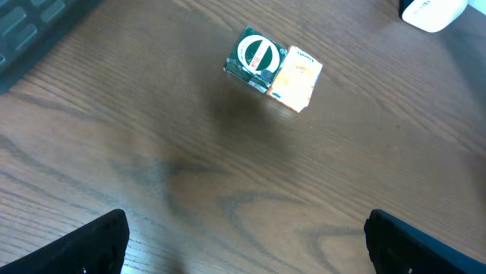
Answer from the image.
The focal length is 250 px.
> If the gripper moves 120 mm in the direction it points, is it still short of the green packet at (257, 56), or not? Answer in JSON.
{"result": true}
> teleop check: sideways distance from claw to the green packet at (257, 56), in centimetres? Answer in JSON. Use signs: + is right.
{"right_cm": 1.6}
